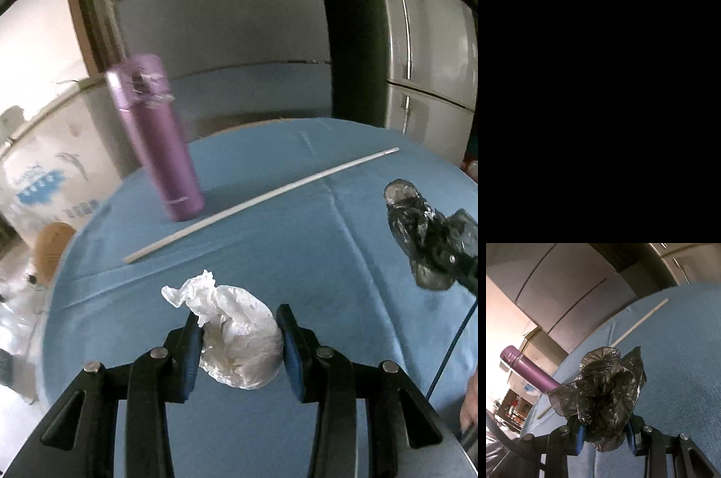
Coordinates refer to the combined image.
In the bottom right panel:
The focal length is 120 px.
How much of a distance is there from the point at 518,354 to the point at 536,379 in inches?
3.53

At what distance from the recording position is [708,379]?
104 mm

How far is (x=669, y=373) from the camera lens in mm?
154

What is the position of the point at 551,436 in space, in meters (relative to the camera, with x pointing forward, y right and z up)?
(0.062, -0.033, -0.047)

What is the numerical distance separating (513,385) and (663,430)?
1690 millimetres

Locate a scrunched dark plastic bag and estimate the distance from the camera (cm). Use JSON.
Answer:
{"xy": [602, 389], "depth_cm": 9.7}

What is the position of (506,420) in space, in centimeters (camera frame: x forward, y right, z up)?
(151.9, -177.4, -103.0)

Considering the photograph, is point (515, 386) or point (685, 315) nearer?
point (685, 315)

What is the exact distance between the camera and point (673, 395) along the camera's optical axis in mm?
128

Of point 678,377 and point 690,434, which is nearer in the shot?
point 690,434

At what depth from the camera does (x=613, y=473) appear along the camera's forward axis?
0.098 metres

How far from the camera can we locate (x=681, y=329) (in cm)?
19.4

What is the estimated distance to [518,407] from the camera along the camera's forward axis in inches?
98.43

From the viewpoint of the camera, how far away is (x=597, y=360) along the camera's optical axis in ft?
0.413

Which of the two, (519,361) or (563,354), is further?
(563,354)

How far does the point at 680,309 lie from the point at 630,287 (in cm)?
36.7

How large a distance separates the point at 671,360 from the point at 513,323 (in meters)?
2.004

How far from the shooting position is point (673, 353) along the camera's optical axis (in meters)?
0.173
